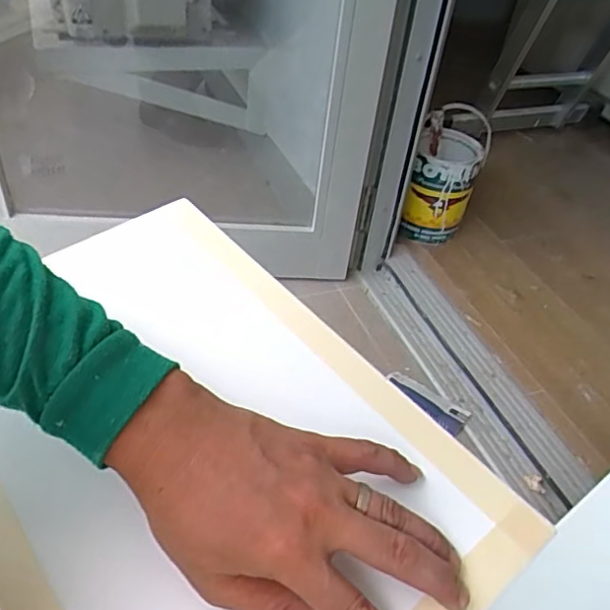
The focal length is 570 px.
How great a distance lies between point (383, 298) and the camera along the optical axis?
1.18m

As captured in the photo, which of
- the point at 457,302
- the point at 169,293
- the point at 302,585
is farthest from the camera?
the point at 457,302

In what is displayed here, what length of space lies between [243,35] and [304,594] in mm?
1296

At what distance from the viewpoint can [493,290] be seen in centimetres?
117.1

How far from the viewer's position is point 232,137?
4.967ft

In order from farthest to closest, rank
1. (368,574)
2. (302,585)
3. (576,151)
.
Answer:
(576,151), (368,574), (302,585)

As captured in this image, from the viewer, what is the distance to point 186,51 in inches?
47.85

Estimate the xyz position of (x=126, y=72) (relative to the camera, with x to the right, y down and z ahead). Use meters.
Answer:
(-0.402, -0.524, 1.295)

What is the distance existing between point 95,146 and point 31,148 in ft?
0.51

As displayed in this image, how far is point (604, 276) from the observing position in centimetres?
123.3

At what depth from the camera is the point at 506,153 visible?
1487 millimetres

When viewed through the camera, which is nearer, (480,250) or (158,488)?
(158,488)

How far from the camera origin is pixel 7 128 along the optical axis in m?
1.34

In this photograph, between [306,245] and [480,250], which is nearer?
[306,245]

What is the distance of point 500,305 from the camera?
112.0 cm

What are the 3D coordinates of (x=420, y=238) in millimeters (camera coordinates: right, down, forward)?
(249, -143, 1239)

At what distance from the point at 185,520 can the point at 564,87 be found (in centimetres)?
160.6

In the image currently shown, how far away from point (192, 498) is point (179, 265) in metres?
0.23

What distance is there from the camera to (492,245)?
1.29 meters

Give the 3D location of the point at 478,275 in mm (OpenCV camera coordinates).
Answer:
(370, -63, 1223)

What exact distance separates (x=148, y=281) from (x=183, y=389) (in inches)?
7.30

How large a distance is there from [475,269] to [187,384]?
41.00 inches

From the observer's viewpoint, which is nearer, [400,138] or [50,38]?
[400,138]
